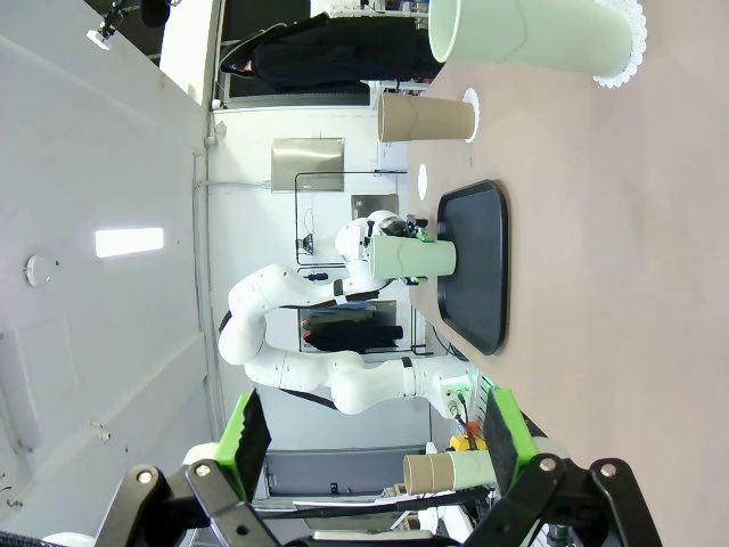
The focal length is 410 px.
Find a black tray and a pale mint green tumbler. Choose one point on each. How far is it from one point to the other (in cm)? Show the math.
Black tray: pixel (472, 213), depth ≈ 67.2 cm
Pale mint green tumbler: pixel (395, 256), depth ≈ 76.2 cm
Offset in the image plane ≈ 14.1 cm
Depth offset = 76.2 − 67.2 = 9.0 cm
Straight-line distance = √(offset in the image plane² + depth offset²) = √(14.1² + 9.0²) = 16.7 cm
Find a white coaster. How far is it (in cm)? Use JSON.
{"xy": [636, 22], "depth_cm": 23.6}
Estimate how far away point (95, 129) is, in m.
1.99
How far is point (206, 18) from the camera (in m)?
3.56
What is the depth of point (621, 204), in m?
0.30
